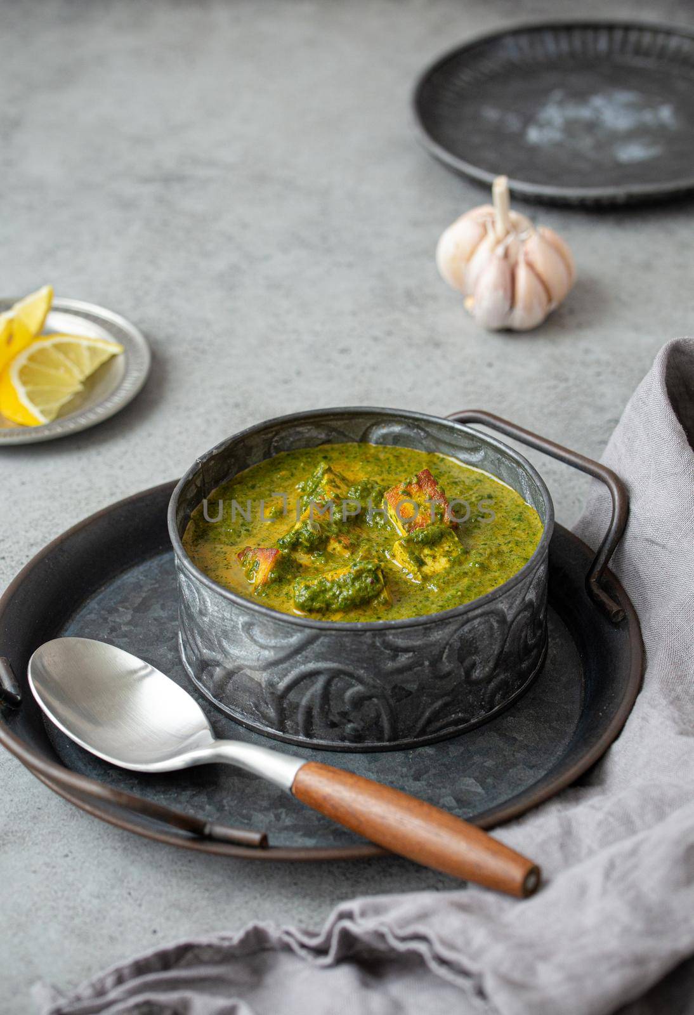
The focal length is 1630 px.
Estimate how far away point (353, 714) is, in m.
0.53
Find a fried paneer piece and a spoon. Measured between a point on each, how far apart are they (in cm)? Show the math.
Fried paneer piece: pixel (342, 588), depth ~ 54.1 cm
Spoon: pixel (187, 739), depth ~ 53.3 cm
Gap in the image plane ~ 7.1 cm
Depth gap = 54.1 - 53.3 = 0.8 cm
Distance = sqrt(gap in the image plane**2 + depth gap**2) = sqrt(7.1**2 + 0.8**2) = 7.1 cm
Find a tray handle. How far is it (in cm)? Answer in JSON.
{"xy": [587, 468], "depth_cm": 58.4}
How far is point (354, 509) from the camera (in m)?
0.59
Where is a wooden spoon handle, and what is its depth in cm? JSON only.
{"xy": [415, 828], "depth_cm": 47.8}
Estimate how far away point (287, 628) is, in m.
0.51
